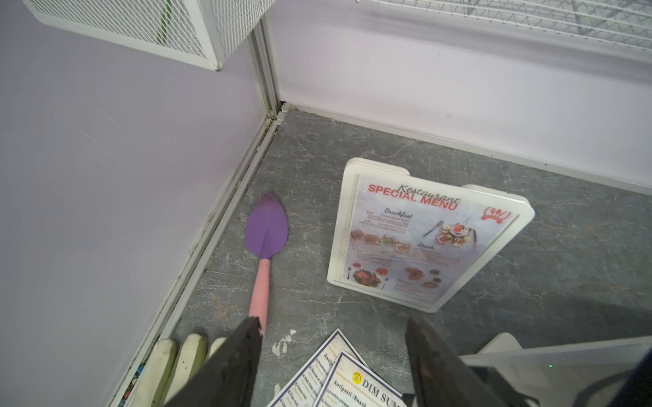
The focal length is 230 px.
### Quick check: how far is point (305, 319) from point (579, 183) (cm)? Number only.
59.1

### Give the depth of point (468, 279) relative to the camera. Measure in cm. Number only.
27.1

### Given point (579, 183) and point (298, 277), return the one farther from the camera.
point (579, 183)

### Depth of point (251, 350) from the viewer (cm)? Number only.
8.6

